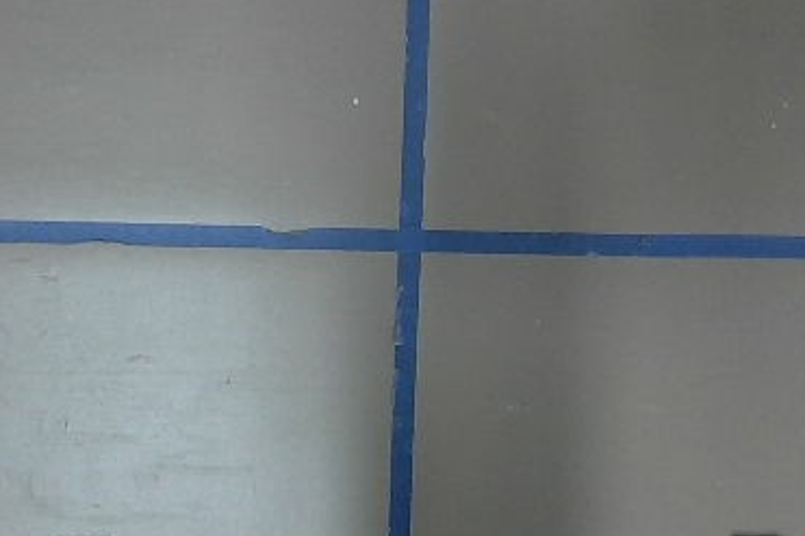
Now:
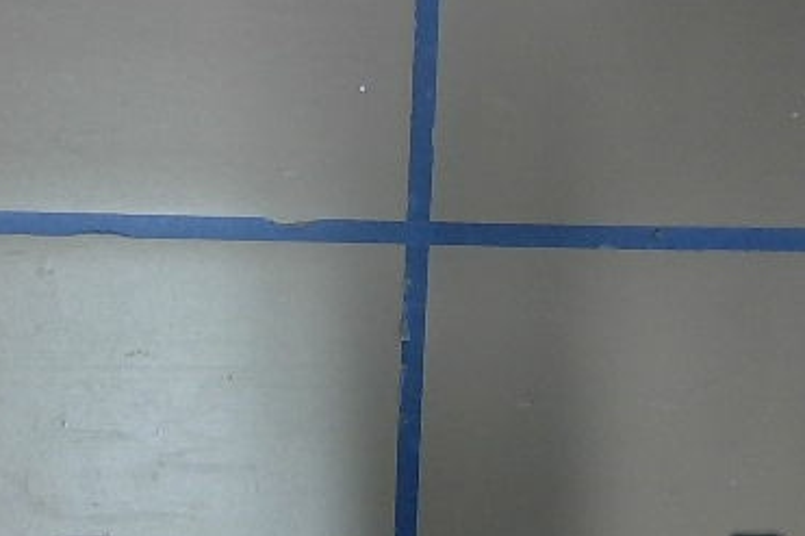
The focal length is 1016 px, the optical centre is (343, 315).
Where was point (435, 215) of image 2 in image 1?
[426, 224]
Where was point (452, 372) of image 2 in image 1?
[444, 375]
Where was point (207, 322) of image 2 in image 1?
[206, 327]
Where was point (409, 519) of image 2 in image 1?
[403, 520]
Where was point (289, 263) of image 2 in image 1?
[286, 270]
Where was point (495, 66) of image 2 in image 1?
[485, 79]
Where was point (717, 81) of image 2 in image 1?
[699, 93]
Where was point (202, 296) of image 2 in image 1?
[202, 302]
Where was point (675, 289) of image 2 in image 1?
[661, 295]
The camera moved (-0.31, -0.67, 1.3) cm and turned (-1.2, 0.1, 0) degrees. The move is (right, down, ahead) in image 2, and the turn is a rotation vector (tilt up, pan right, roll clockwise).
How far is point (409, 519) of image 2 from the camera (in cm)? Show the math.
Match in image 1: (403, 520)
Lens distortion: small
Corrected for the turn = (403, 520) rotated by (1.2, -0.1, 0) degrees = (401, 498)
Shift in y = 498 - 519 = -21 px
Pixels from centre = 498 - 315 = 183 px
Depth = (focal length × move down - pixels from centre × move ahead) / shift = (1016 × (-0.67) - 183 × 1.3) / (-21) = (-680.72 - 237.9) / (-21) = -918.62 / (-21) = 43.7 cm
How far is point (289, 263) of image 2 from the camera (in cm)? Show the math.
Match in image 1: (286, 270)
Lens distortion: small
Corrected for the turn = (286, 270) rotated by (1.2, -0.1, 0) degrees = (284, 249)
Shift in y = 249 - 263 = -14 px
Pixels from centre = 249 - 315 = -66 px
Depth = (focal length × move down - pixels from centre × move ahead) / shift = (1016 × (-0.67) - (-66) × 1.3) / (-14) = (-680.72 - (-85.8)) / (-14) = -594.92 / (-14) = 42.5 cm
